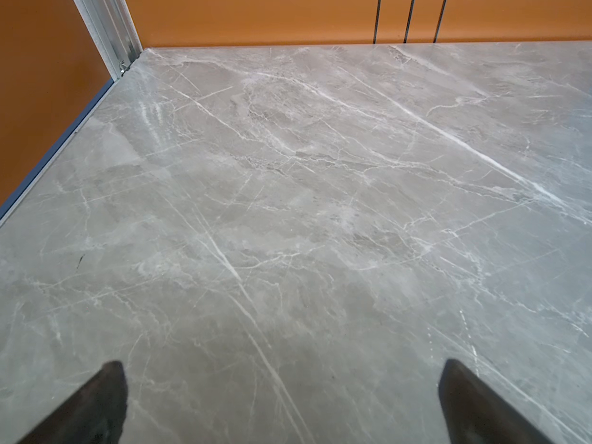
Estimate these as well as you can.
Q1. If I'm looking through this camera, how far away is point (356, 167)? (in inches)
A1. Around 9.7in.

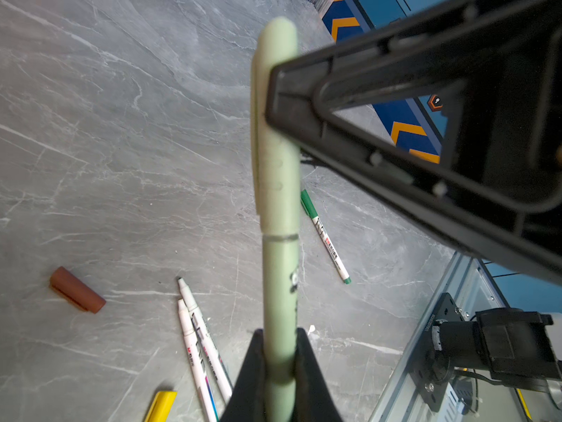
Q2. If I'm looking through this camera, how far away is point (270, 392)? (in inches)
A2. Around 3.1in.

